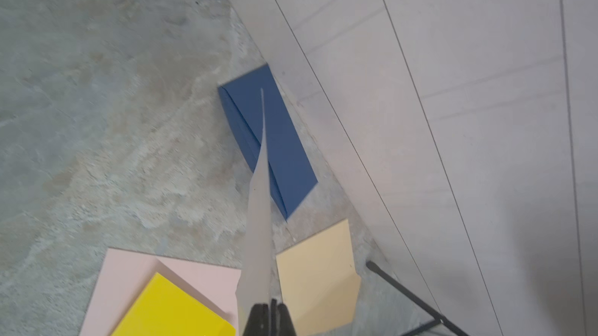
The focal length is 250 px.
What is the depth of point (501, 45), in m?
0.294
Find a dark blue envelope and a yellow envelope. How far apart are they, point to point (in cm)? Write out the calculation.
Dark blue envelope: at (293, 181), depth ≈ 43.1 cm
Yellow envelope: at (316, 267), depth ≈ 45.1 cm
Difference in the image plane ≈ 15.1 cm
Depth difference = 45.1 - 43.1 = 2.0 cm
Straight-line distance = √(difference in the image plane² + depth difference²) = √(15.1² + 2.0²) = 15.2 cm
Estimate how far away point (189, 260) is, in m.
0.299
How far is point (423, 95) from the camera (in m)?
0.371
